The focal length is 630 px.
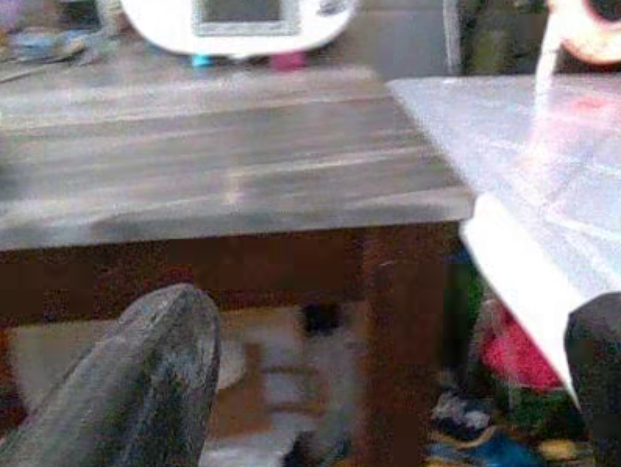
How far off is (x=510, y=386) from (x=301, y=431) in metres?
0.321

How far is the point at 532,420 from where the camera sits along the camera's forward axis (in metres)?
0.901

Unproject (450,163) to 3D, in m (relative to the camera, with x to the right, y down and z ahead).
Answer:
(0.102, -0.051, 0.463)

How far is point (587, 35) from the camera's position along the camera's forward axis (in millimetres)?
689

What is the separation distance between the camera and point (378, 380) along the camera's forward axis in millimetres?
501

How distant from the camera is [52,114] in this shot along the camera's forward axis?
58.7 centimetres

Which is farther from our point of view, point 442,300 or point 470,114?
point 470,114

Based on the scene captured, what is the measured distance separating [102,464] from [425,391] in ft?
1.568

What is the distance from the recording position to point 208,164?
1.531ft

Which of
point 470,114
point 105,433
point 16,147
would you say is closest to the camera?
point 105,433

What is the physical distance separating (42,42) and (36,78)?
0.146 m

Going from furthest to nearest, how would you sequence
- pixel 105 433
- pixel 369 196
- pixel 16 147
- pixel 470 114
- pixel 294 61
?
pixel 294 61 → pixel 470 114 → pixel 16 147 → pixel 369 196 → pixel 105 433

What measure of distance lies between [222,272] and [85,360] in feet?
1.209

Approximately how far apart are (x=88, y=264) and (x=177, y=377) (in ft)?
1.211

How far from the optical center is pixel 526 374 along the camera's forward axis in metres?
0.908

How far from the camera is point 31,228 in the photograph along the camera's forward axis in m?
0.390

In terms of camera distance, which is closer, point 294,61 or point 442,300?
point 442,300

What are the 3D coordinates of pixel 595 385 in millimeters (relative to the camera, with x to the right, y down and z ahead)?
(42, 22, 90)

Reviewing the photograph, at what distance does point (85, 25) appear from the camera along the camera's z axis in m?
0.898

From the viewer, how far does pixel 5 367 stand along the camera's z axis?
993 millimetres

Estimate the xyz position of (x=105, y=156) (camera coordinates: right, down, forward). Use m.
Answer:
(-0.153, -0.057, 0.487)

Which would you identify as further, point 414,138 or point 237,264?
point 414,138

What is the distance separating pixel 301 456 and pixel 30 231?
2.047ft
